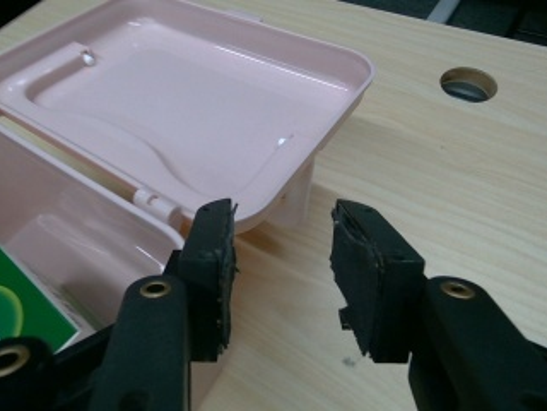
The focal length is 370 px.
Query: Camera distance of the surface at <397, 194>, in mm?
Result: ~296 mm
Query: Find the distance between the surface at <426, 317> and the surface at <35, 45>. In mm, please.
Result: ~288 mm
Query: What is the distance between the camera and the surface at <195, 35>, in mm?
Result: ~279 mm
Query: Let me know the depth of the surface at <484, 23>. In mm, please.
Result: ~1358 mm
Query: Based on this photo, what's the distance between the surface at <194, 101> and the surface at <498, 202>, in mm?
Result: ~234 mm
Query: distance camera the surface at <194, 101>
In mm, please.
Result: ~239 mm
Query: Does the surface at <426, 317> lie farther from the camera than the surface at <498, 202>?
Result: no
